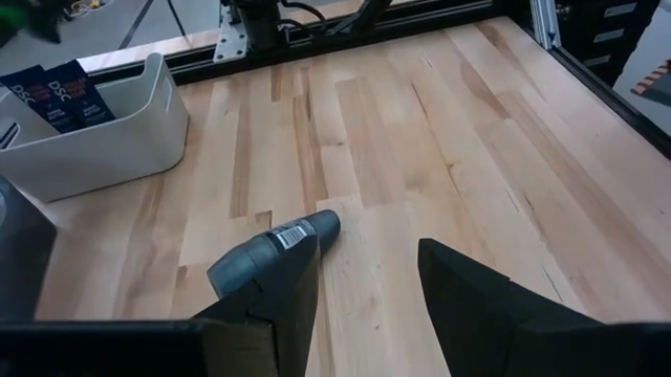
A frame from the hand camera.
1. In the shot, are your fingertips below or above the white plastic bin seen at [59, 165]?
In the shot, the fingertips are below the white plastic bin seen at [59, 165].
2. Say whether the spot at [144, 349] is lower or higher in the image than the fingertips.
The spot at [144, 349] is lower in the image.
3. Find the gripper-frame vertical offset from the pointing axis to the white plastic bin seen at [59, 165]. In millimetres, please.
The gripper's vertical error to the white plastic bin seen at [59, 165], expressed in its own frame, is 38 mm down.
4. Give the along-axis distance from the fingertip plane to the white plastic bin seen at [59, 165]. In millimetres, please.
Along the tool axis, the white plastic bin seen at [59, 165] sits beyond the tool tip by 239 mm.
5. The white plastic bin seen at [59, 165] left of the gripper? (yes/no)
Yes
